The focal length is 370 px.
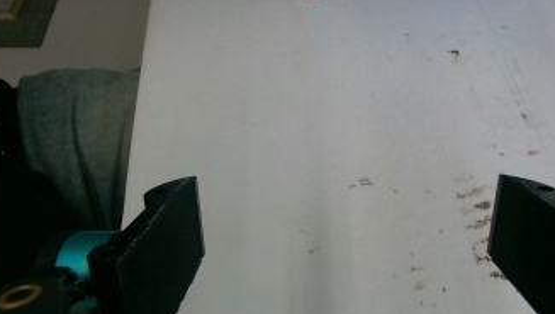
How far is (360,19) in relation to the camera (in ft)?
1.053

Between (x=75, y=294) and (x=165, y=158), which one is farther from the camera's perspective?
(x=165, y=158)

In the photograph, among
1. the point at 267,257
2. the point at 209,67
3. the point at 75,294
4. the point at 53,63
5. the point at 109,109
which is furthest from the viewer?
the point at 53,63

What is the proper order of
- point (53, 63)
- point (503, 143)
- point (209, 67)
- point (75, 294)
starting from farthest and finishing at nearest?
point (53, 63) > point (209, 67) > point (503, 143) > point (75, 294)

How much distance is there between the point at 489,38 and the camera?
0.999 feet

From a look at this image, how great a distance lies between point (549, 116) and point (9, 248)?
44.1cm

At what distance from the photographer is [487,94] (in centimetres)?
27.7

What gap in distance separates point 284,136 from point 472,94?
0.151 m

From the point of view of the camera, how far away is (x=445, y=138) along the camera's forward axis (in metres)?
0.261

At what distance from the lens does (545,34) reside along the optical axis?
30.4cm

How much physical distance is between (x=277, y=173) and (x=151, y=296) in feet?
0.602

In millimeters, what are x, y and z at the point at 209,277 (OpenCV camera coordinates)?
(-41, 73, 225)

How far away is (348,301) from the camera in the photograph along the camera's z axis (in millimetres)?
213

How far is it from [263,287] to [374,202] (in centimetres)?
9.0

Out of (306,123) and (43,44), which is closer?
(306,123)

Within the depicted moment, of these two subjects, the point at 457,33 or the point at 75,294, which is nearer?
the point at 75,294

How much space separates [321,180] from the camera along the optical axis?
0.825 feet

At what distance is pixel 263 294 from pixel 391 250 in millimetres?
83

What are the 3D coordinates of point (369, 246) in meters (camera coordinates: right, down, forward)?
(0.058, 0.057, 0.228)

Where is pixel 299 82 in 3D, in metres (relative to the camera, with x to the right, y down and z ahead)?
(0.018, -0.059, 0.292)

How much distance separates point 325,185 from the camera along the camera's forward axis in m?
0.250

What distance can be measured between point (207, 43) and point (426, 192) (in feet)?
0.695

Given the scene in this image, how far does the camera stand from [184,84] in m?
0.298
